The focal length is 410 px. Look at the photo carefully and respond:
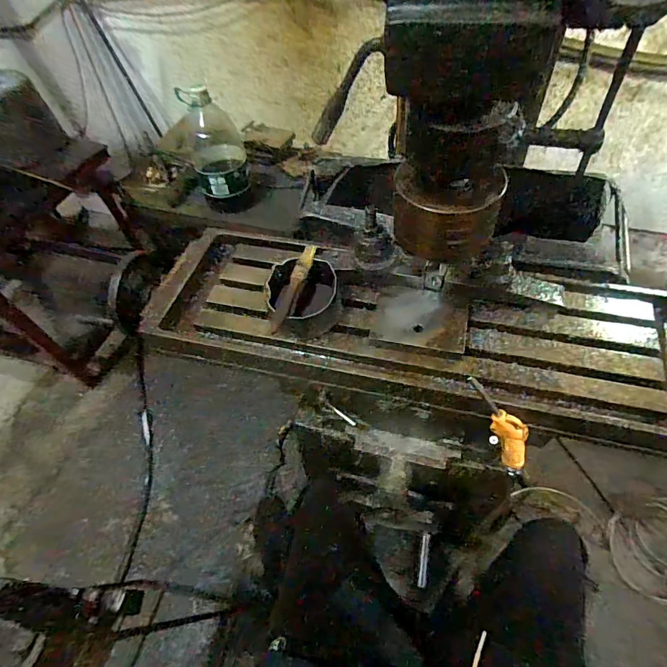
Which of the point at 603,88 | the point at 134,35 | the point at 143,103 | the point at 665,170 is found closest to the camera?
the point at 603,88

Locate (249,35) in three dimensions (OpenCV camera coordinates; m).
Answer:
(-0.299, -1.077, 1.555)

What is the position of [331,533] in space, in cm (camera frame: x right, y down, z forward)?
(-0.1, 32.0, 63.3)

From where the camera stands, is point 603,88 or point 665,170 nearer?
point 603,88

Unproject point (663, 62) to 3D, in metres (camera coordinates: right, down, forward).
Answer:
(0.988, -0.804, 1.199)

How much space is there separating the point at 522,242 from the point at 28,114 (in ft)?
4.786

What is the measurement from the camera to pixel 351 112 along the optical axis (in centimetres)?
169.1

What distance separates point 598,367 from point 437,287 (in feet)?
0.779

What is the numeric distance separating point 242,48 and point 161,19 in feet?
1.033

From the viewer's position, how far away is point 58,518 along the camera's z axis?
134.6cm

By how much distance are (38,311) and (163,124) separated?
3.386 feet

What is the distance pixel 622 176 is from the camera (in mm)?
1440

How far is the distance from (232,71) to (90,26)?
0.562 metres

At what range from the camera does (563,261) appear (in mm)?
605

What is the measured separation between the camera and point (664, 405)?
1.552ft

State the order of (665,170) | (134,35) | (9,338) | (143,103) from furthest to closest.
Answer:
1. (143,103)
2. (134,35)
3. (9,338)
4. (665,170)

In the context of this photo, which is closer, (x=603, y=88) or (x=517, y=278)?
(x=517, y=278)

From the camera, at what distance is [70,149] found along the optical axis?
4.732 ft

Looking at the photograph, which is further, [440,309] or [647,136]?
[647,136]

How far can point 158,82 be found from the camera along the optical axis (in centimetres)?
183.9

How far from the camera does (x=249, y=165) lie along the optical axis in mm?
1430

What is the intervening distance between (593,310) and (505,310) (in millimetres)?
130

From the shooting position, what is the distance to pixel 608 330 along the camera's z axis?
543mm
